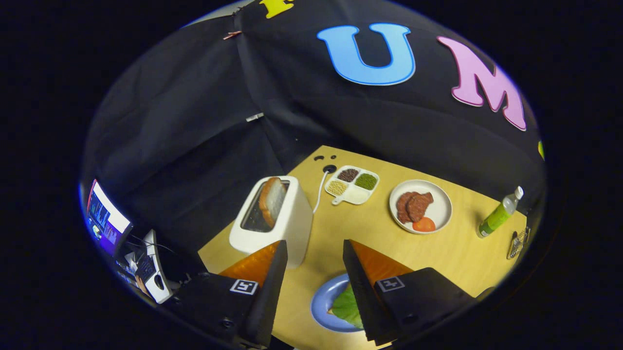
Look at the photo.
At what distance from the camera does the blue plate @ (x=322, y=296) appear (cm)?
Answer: About 26.0 cm.
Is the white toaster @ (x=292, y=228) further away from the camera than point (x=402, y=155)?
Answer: no
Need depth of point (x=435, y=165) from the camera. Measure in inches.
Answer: Maybe 19.0 in.
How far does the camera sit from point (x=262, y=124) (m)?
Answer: It's about 0.909 m away.
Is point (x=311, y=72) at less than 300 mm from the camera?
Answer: no
